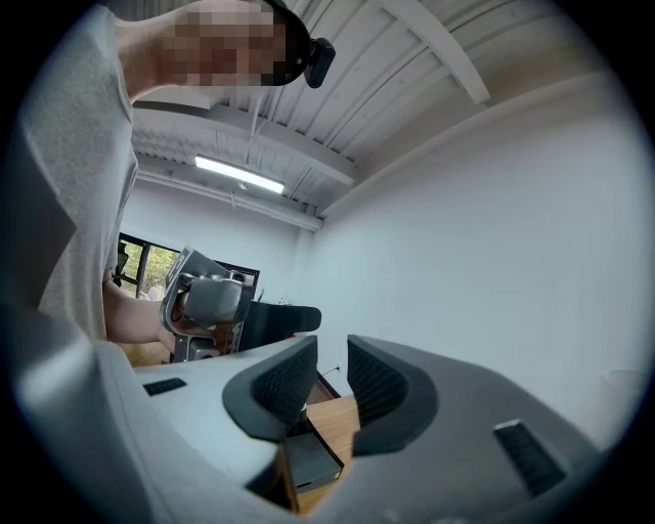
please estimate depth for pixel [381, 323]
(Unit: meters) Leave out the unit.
1.20
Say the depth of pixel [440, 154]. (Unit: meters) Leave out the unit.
0.95
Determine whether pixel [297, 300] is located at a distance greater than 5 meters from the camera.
No
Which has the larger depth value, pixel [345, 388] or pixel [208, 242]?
pixel [208, 242]
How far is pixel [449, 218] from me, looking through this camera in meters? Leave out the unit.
0.87
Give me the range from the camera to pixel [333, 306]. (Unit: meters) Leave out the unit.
1.83
